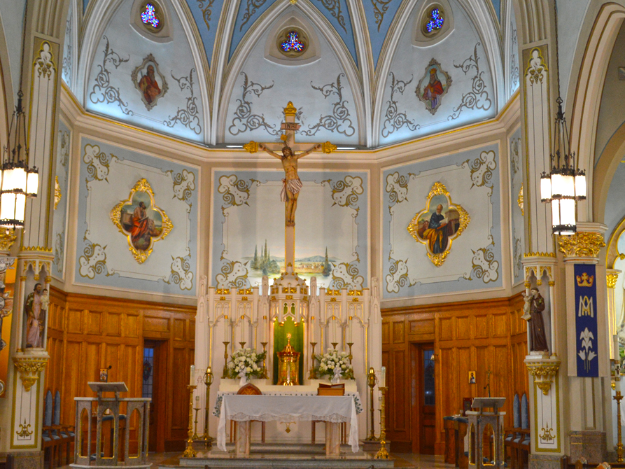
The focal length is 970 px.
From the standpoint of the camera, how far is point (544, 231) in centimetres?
1363

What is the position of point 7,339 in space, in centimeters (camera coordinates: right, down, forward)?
(-417, 143, 1327)

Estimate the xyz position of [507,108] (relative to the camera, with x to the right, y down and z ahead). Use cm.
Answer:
(347, -224, 1711)

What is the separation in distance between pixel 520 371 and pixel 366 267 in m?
4.25

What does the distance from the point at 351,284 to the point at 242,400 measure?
5.06 meters

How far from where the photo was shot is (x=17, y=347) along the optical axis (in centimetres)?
1323

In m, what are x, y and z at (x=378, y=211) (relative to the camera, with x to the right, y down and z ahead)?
(1.34, -0.48, 19.65)

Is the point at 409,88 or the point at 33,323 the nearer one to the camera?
the point at 33,323

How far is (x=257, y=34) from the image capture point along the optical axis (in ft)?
66.6

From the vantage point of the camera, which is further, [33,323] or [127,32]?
[127,32]

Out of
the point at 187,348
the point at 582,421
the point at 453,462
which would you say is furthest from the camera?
the point at 187,348

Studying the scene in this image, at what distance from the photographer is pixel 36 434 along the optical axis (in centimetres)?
1343

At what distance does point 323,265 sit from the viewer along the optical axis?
1950 cm

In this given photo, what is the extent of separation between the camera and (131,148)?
61.4 ft

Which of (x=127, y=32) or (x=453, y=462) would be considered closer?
(x=453, y=462)

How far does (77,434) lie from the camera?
1208cm

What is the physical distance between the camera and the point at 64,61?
17561mm

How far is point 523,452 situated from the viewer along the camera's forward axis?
14.2 metres

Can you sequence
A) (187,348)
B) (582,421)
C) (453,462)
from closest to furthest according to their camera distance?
1. (582,421)
2. (453,462)
3. (187,348)

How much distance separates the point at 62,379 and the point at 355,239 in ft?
20.9

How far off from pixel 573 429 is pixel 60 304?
8.80 metres

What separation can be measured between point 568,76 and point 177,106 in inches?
354

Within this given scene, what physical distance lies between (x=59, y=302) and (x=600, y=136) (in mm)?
9288
